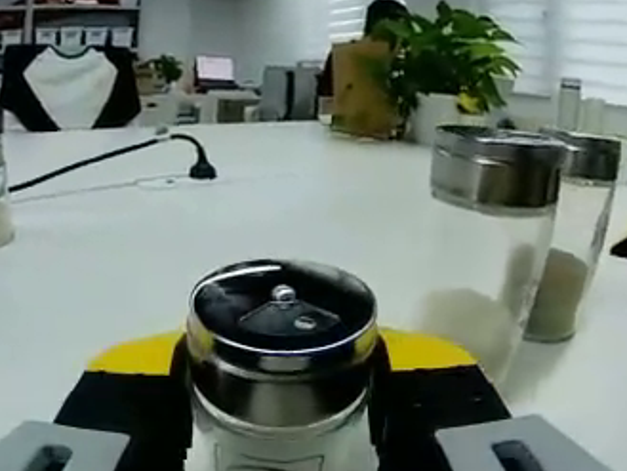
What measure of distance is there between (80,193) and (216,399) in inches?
16.57

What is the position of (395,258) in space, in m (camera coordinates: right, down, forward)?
(0.067, 0.020, 0.324)

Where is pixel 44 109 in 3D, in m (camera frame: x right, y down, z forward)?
(-0.776, -0.331, 0.926)

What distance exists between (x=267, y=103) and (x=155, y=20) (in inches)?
112.39

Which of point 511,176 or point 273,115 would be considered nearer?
point 511,176

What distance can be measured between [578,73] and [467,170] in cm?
240.2

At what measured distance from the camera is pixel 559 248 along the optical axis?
7.44 inches

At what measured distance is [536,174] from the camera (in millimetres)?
124

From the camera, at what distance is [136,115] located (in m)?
1.14

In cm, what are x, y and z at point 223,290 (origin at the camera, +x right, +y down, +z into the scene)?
(-2.1, 1.3, 9.3)

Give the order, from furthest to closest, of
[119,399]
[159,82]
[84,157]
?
[159,82], [84,157], [119,399]

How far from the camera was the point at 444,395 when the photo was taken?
8.0cm

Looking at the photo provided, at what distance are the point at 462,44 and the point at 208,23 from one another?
4759 millimetres

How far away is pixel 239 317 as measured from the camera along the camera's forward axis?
85 mm

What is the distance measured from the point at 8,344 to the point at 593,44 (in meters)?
2.56

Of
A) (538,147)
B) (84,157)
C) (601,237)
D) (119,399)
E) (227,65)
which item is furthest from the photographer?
(227,65)

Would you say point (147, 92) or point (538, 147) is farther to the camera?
point (147, 92)

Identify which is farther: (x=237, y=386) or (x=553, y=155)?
(x=553, y=155)

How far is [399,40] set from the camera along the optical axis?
0.86 m

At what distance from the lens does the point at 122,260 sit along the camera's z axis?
28.0 cm

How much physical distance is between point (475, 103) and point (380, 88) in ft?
0.79

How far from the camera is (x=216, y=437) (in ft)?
0.30

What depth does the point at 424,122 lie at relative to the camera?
0.91m
